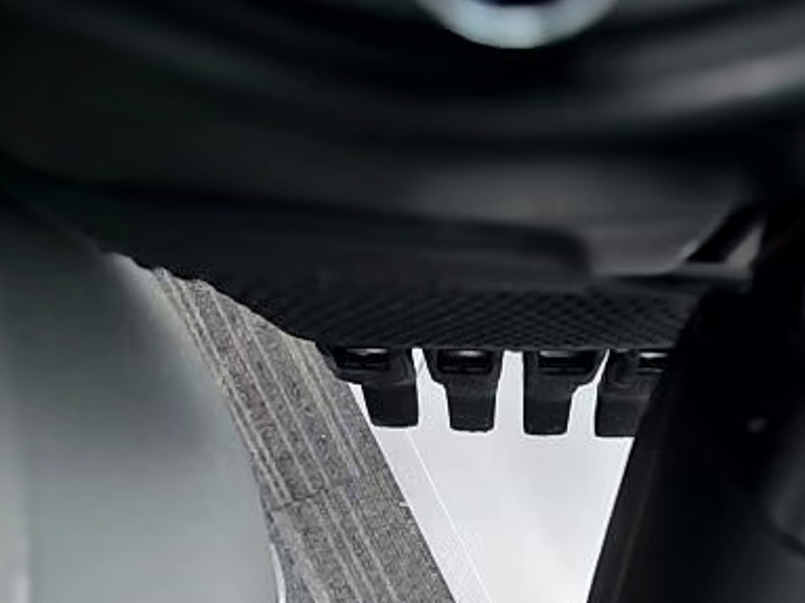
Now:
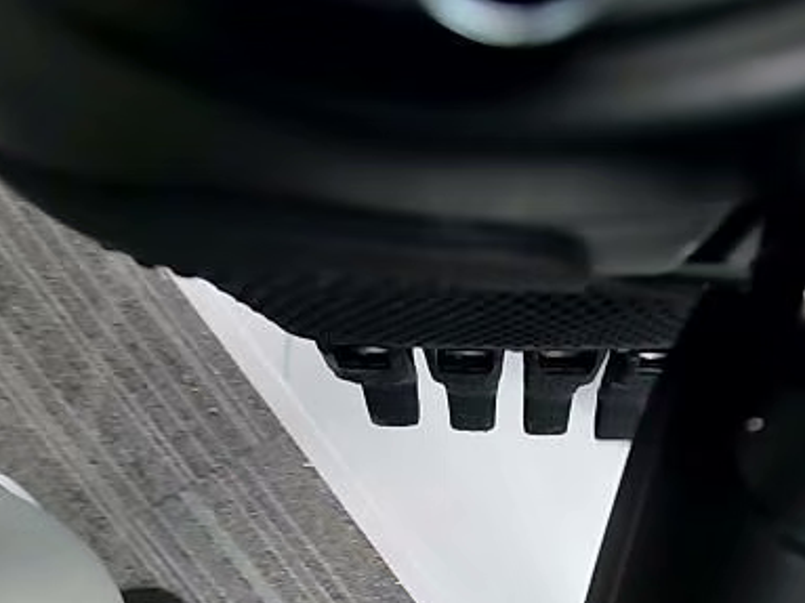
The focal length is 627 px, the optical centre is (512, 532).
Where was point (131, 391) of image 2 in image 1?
[247, 407]
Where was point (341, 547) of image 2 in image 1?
[420, 593]
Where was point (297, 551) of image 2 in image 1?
[375, 590]
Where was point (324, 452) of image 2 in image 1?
[422, 493]
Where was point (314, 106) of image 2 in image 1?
on the gripper
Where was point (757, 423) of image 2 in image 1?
on the gripper
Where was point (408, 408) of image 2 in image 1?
on the gripper
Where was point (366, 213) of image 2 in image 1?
on the gripper
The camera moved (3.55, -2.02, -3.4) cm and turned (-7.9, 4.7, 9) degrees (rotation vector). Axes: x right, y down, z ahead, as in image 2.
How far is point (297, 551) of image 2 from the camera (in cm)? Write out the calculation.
In image 1: (375, 590)
Lens distortion: small
With the camera's turn undone = (375, 590) rotated by (7.9, -4.7, -9) degrees = (325, 529)
Disparity in x = 325 − 297 = 28 px
Pixels from centre = 325 − 512 = -187 px
Depth = (focal length × move right − pixels from centre × move ahead) ÷ disparity = (627 × 3.55 − (-187) × (-3.4)) ÷ 28 = (2225.85 − 635.8) ÷ 28 = 1590.05 ÷ 28 = 56.8 cm
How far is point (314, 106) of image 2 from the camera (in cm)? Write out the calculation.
In image 1: it moves with the camera, so can't triangulate
Depth ≈ 3.9 cm
